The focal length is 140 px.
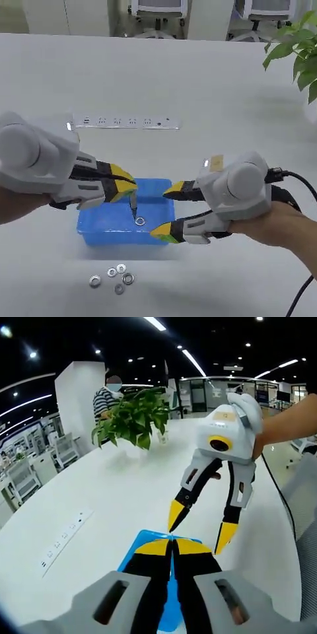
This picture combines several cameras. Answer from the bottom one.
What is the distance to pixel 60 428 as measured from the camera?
3.70 m

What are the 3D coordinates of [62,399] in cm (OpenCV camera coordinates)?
(-238.4, -181.9, 244.1)

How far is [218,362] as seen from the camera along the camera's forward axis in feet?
11.52

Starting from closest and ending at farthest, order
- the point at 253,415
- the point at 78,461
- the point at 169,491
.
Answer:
the point at 253,415 < the point at 169,491 < the point at 78,461

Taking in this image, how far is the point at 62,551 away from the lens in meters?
0.28

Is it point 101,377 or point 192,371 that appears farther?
point 192,371

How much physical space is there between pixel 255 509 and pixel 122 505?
38.8 cm

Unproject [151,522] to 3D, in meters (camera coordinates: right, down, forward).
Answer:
(-0.019, 0.118, 0.341)

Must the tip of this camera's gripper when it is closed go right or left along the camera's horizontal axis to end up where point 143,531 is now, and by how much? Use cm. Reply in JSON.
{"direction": "left", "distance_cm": 4.6}

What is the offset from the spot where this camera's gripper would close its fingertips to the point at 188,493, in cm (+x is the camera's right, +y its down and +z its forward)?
(2.9, -3.4, 8.3)

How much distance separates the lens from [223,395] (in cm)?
484.3

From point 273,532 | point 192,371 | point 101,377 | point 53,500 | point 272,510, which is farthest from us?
point 192,371

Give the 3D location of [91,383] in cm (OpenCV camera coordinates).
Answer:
(-164.2, -213.9, 250.2)

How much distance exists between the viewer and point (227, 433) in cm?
12.7

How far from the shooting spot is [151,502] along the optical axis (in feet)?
1.33

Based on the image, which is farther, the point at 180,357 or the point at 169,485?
the point at 180,357

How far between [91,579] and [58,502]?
0.41 metres

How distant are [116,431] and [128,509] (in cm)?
37.4

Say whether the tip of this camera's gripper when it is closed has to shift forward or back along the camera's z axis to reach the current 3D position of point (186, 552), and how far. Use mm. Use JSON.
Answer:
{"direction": "back", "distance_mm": 34}

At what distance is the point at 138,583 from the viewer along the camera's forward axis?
0.05 meters

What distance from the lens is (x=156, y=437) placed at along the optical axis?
3.414 feet

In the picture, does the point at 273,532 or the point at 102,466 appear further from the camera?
the point at 102,466

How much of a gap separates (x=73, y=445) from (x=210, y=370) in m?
5.54

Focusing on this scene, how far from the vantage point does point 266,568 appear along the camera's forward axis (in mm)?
158

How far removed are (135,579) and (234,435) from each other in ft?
0.48

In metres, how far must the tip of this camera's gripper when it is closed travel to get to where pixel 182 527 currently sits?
0.21

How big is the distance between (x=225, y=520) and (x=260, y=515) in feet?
0.68
